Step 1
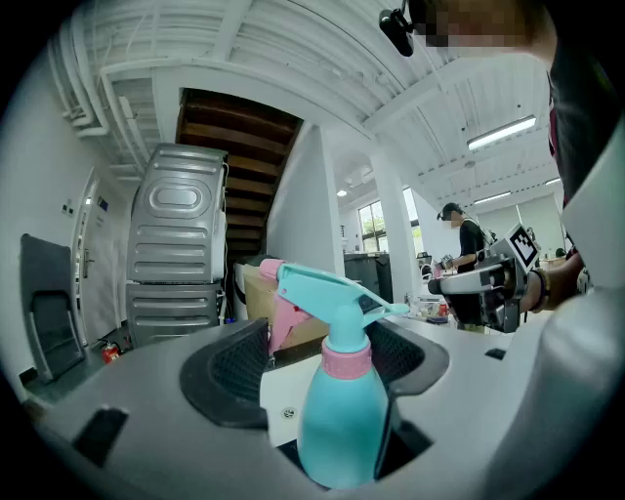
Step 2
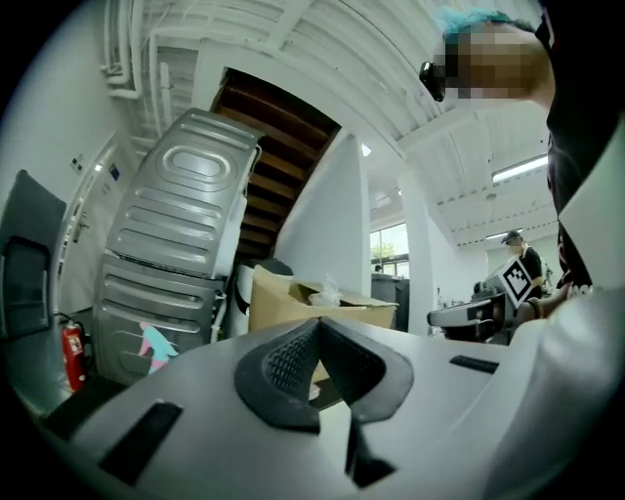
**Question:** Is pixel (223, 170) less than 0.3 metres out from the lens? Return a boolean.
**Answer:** False

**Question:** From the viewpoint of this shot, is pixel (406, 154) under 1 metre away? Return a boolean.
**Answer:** False

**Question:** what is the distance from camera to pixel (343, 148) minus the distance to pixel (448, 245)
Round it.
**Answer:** -2.1 metres.

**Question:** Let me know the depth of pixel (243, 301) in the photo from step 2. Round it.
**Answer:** 1.1 metres.

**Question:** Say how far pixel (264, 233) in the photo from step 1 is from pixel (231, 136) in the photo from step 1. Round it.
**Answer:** 1.6 metres.

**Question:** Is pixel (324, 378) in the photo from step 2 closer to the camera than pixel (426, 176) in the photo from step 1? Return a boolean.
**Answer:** True

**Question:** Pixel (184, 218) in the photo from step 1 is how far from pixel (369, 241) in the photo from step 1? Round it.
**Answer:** 4.3 metres.

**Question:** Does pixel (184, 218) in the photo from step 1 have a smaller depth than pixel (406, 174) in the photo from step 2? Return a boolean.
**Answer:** True

